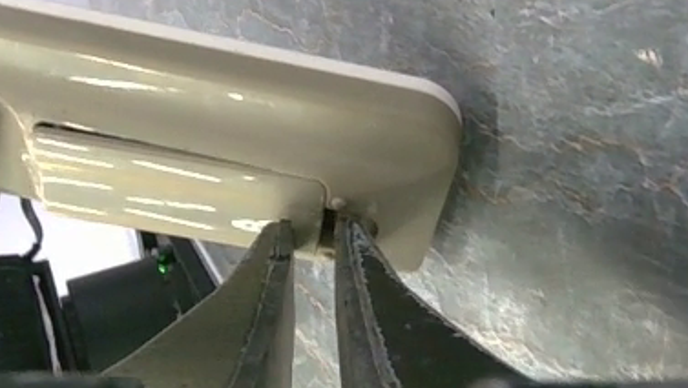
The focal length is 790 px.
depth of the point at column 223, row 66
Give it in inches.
5.4
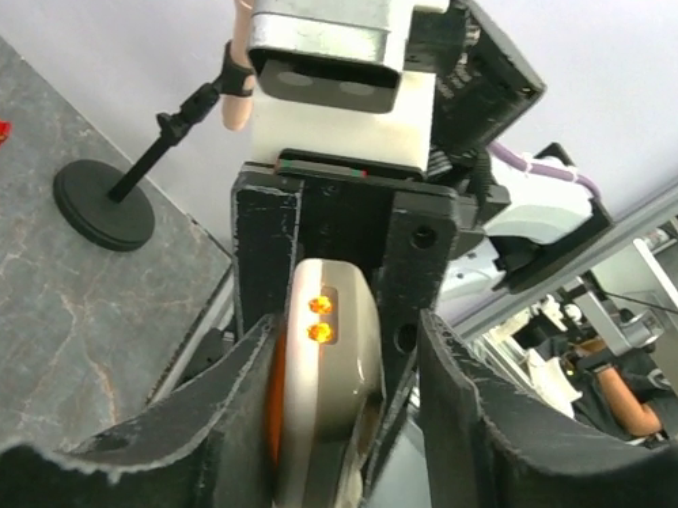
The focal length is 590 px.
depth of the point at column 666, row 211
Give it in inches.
28.6
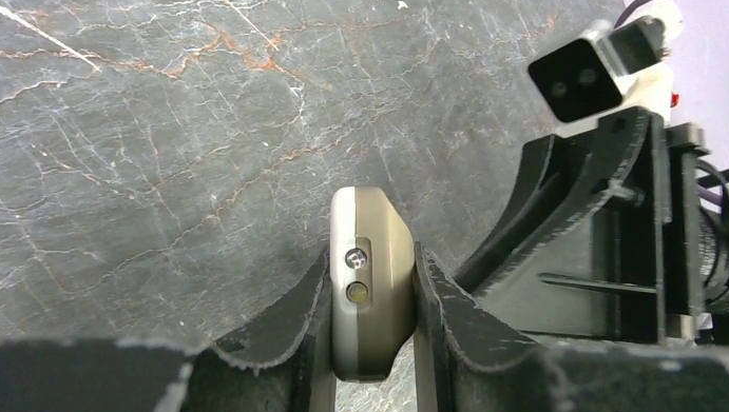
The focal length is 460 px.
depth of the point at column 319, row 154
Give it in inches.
9.6
